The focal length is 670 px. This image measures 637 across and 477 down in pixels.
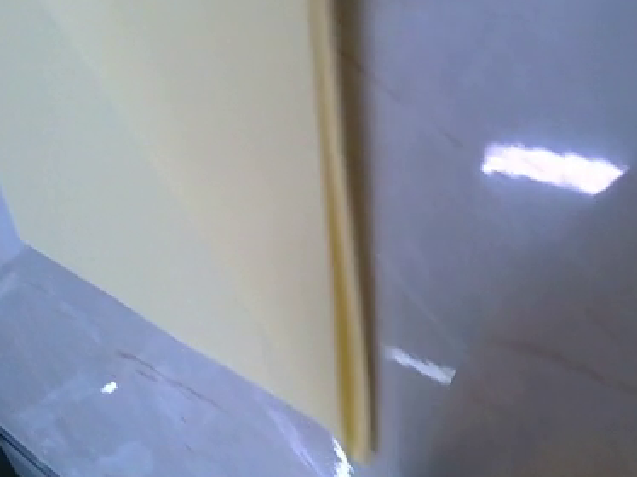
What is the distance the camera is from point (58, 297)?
15.2 cm

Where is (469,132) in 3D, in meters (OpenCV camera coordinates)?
(0.013, -0.009, 0.057)

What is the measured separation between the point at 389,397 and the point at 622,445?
0.100 feet

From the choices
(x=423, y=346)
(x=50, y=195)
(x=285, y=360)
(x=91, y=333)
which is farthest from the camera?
(x=91, y=333)

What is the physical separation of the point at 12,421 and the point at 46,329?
0.340 ft

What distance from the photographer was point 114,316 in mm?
134

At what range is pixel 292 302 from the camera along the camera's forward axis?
88mm

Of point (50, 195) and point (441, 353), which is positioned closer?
point (441, 353)

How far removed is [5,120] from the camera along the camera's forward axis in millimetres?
126

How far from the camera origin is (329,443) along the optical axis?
99 mm

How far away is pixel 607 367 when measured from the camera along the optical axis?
0.187 feet

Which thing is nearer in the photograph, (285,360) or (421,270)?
(421,270)

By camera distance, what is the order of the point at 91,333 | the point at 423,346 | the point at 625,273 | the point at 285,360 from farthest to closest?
the point at 91,333, the point at 285,360, the point at 423,346, the point at 625,273

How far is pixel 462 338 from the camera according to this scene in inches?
2.70

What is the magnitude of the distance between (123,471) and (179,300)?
0.094 meters

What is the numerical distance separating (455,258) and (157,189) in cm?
5.1

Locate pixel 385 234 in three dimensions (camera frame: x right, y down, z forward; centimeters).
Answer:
(0.7, 0.0, 7.0)

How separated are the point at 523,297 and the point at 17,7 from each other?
0.277ft

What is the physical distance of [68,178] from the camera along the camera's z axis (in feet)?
0.390

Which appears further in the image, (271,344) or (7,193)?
(7,193)

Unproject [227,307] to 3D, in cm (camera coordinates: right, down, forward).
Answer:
(-1.3, 1.0, 10.1)

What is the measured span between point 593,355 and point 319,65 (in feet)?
0.123

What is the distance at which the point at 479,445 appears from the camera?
0.244 ft
